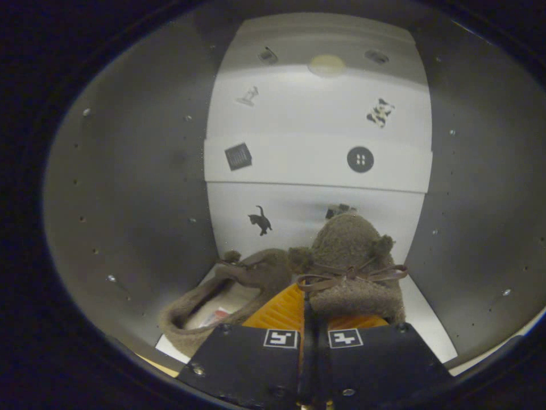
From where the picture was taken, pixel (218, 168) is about 11 inches away.
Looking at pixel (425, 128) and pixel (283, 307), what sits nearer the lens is pixel (283, 307).
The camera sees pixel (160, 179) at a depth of 7 inches.
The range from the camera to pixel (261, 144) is 10 inches.
